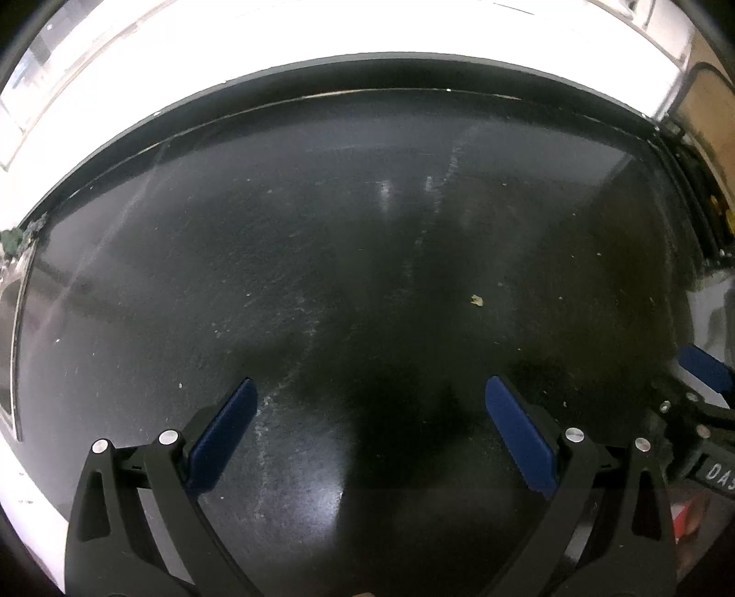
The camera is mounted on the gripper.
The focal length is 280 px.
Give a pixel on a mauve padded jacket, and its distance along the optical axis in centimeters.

I can't answer that: there isn't a mauve padded jacket in the photo.

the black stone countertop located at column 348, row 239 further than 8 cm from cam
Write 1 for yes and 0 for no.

1

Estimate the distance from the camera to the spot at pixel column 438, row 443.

14 cm from the camera.

